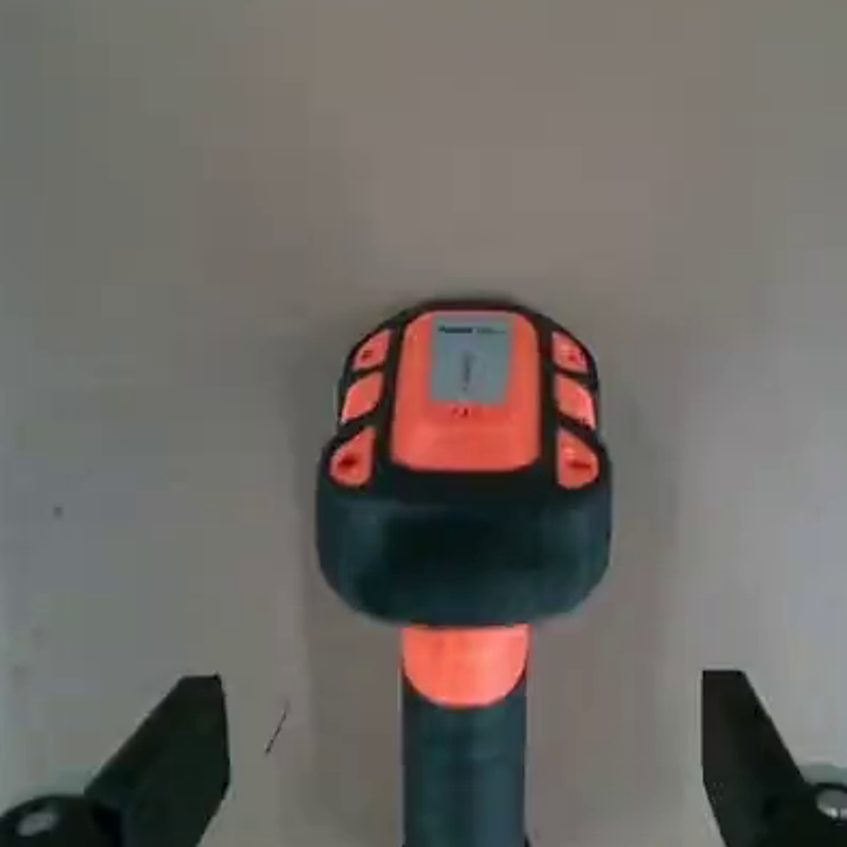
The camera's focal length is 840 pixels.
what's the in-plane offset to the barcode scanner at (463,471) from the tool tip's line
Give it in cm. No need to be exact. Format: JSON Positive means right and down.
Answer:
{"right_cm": 0, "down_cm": -3}
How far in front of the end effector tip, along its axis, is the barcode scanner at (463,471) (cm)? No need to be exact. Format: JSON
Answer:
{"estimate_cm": 3}
